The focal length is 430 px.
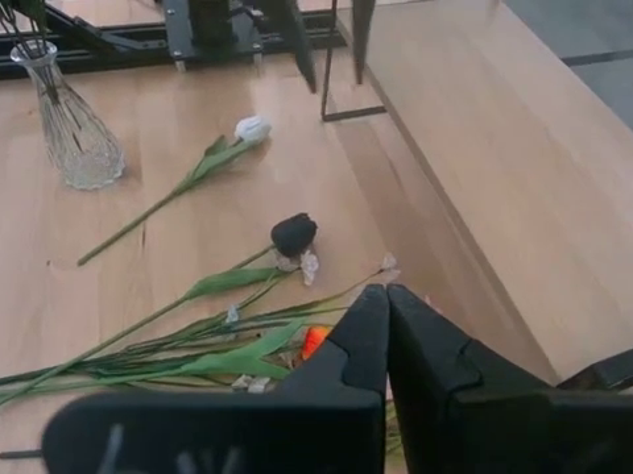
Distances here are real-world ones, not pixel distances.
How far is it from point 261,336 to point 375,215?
0.617 ft

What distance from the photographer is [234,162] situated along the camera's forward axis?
1.659 ft

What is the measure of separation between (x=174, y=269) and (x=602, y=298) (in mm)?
359

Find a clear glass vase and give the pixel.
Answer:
(70, 125)

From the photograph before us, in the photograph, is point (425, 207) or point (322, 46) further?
point (322, 46)

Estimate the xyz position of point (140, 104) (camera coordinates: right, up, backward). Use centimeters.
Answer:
(-22.3, 16.9, -55.1)

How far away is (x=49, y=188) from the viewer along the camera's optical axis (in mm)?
468

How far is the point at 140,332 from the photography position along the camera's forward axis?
0.386 meters

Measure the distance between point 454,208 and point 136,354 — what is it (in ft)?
0.943

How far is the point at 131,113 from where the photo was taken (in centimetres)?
54.0

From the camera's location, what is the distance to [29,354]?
1.216ft

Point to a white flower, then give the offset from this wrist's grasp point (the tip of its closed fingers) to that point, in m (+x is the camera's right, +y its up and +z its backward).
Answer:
(248, 129), offset (-0.094, 0.142, -0.389)

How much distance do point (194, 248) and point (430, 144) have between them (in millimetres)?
252

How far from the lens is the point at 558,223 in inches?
11.74

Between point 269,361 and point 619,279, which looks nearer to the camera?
point 619,279

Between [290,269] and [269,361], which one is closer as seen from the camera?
[269,361]

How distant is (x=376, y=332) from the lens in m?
0.077

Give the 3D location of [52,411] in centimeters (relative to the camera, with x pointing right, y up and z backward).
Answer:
(-20.9, -13.9, -34.7)

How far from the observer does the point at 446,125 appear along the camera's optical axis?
0.348m
